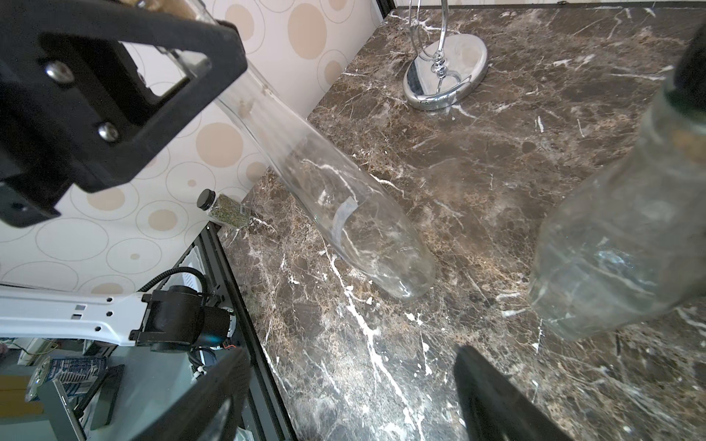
What distance is point (567, 402) from the camera at? Use a full sentence.
The z-distance from the camera to point (567, 402) is 22.2 cm.
Okay, point (309, 362) versus point (247, 315): which one's closer to the camera? Use a full sentence.
Of point (309, 362) and point (247, 315), the lower depth value goes to point (309, 362).
Tell me by how much point (264, 176) is farther from the camera than point (442, 385). Use a full sentence.
The camera's distance to point (264, 176) is greater than its distance to point (442, 385) by 35.9 cm.
How far does the camera sit from point (434, 281)? Use a full sentence.
Point (434, 281) lies at roughly 32.0 cm from the camera.
